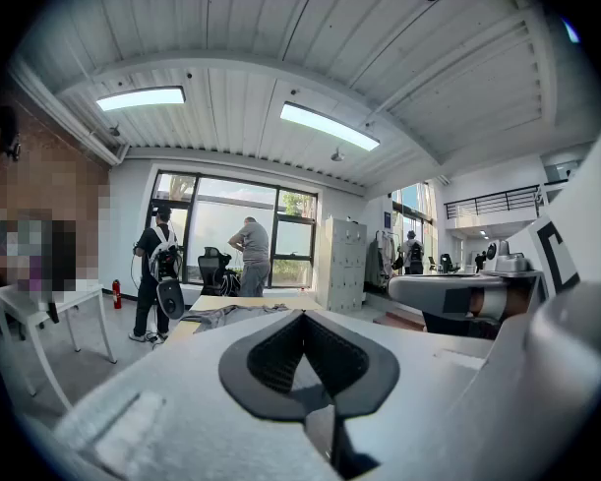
What distance separates the point at (432, 232) from the camera, in feet? Round it. Answer in JSON.
Answer: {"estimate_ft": 17}
Which has more distance from the camera: the point at (369, 148) or the point at (202, 282)? Answer in JSON.
Answer: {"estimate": "point at (202, 282)"}
Distance of the point at (230, 161) from the lens, in feet? Round it. Answer in JSON.
Answer: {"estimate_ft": 8}
Calculate the distance from the point at (411, 210) to the point at (230, 161). Give it in feet. Round it. Answer in JSON.
Answer: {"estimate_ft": 19}
Seen from the camera, which is farther off, the point at (244, 126) or the point at (411, 210)? Answer in JSON.
Answer: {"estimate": "point at (411, 210)"}
